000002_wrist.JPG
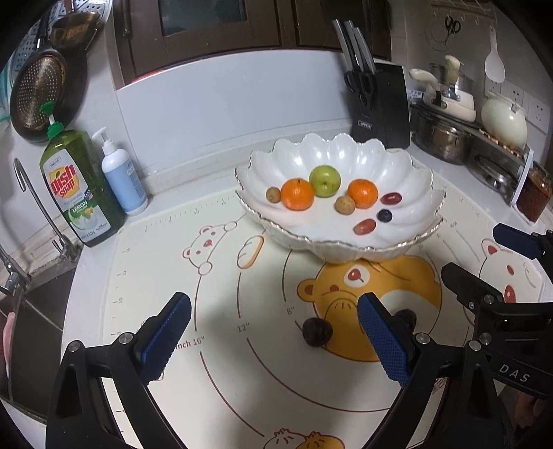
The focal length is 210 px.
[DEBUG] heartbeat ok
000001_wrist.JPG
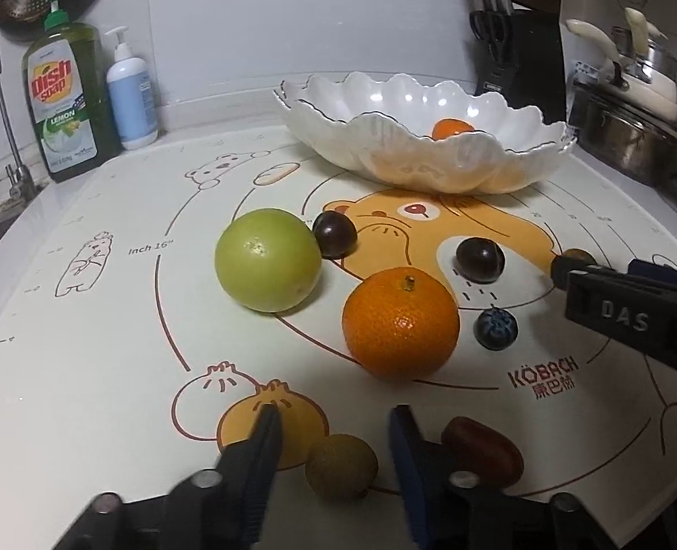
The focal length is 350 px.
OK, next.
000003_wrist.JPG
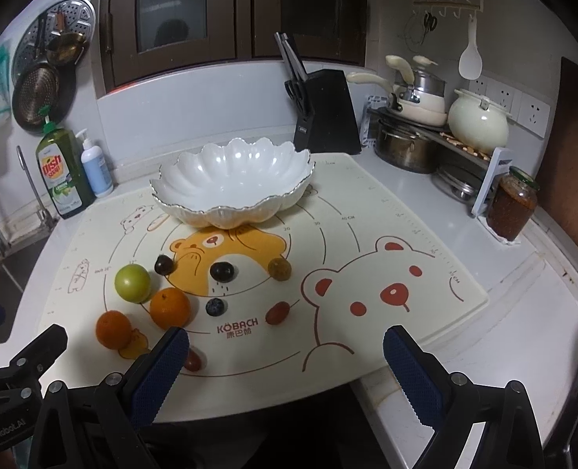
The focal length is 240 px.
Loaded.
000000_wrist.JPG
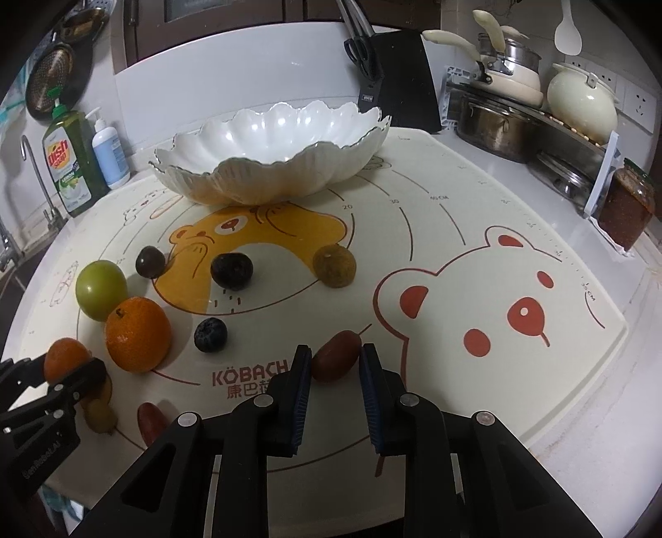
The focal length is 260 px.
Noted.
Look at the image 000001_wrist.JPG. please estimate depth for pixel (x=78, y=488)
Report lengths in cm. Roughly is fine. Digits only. 9
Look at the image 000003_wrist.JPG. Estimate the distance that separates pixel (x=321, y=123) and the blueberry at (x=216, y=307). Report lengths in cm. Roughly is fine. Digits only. 48
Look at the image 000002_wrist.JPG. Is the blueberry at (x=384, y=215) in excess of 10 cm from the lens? yes
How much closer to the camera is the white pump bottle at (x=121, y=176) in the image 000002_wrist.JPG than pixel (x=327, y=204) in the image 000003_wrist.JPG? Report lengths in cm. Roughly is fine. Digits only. 12
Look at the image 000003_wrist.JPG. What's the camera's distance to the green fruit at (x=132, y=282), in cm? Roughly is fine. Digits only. 23
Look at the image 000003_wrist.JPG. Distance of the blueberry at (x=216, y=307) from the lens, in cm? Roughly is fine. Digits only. 24
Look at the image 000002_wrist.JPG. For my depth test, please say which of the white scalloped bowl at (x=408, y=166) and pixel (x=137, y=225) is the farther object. pixel (x=137, y=225)
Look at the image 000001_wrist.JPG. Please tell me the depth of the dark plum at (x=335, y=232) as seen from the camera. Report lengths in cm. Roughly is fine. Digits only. 19
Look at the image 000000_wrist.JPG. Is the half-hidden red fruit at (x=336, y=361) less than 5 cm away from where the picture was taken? no
